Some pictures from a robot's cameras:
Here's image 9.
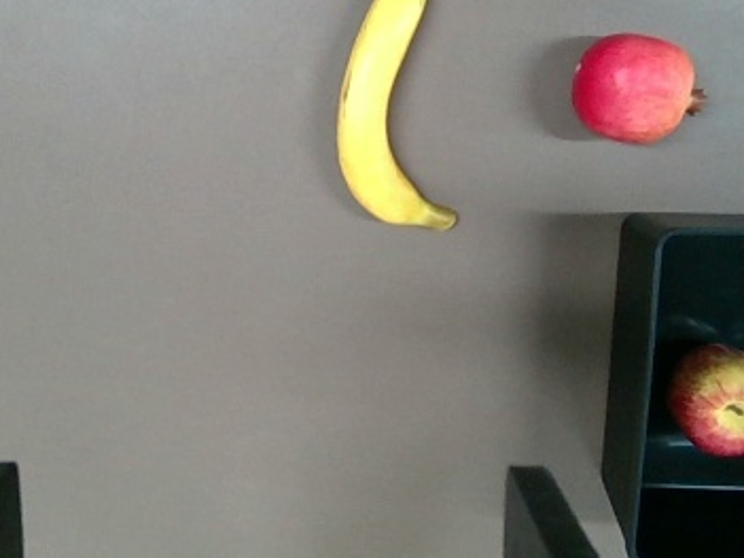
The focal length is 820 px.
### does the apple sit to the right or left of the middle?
right

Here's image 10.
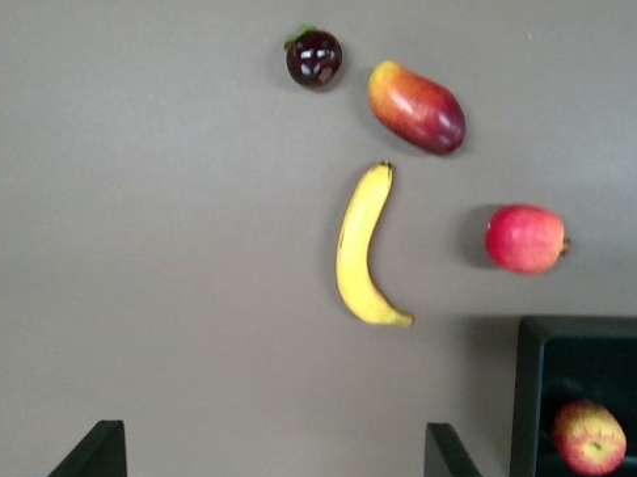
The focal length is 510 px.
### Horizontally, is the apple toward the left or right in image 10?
right

